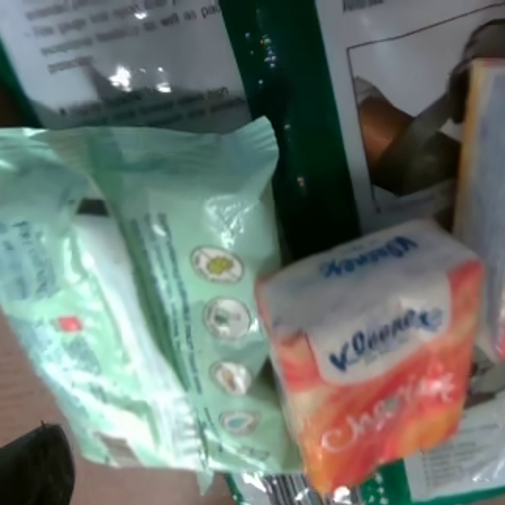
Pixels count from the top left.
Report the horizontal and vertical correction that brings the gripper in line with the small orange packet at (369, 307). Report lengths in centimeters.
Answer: 1.2 centimeters to the right; 1.9 centimeters up.
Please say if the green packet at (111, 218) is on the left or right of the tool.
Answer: Left.
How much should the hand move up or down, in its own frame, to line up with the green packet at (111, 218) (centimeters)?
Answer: 3.7 centimeters up.
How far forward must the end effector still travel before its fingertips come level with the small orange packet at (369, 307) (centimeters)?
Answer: 2.8 centimeters.
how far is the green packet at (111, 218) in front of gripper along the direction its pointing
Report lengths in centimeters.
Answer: 3.5 centimeters.
